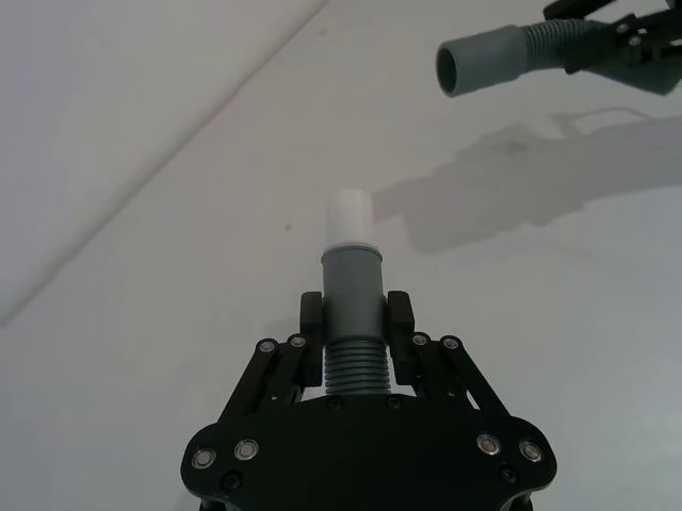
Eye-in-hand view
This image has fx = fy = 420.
As for pixel x=357, y=312 and pixel x=644, y=461, the farther away is pixel x=644, y=461.
Weighing pixel x=69, y=63 against pixel x=263, y=94 for camera distance, the nearer is pixel x=69, y=63.
In this image, the depth of pixel x=228, y=177 is roughly 392 mm.
As the crow flies, pixel x=69, y=63 to pixel x=109, y=334 is 209 mm.
Pixel x=311, y=275 appears at a camera distance of 305 mm.
In this image, the depth of pixel x=109, y=334 is roughly 316 mm.
